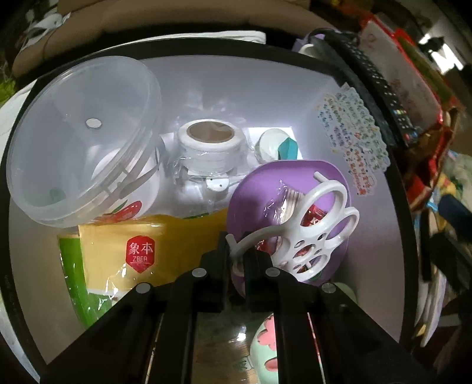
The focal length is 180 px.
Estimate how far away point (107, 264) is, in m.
0.110
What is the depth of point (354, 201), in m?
0.163
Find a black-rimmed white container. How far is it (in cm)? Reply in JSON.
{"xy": [251, 86], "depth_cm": 15.6}
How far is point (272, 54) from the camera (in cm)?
12.4
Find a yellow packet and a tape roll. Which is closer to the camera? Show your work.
Yellow packet: at (153, 245), depth ≈ 12.4 cm
Tape roll: at (211, 140), depth ≈ 15.4 cm
Depths: 12.4 < 15.4
Answer: yellow packet
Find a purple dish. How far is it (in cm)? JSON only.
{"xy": [295, 183], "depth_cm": 14.7}
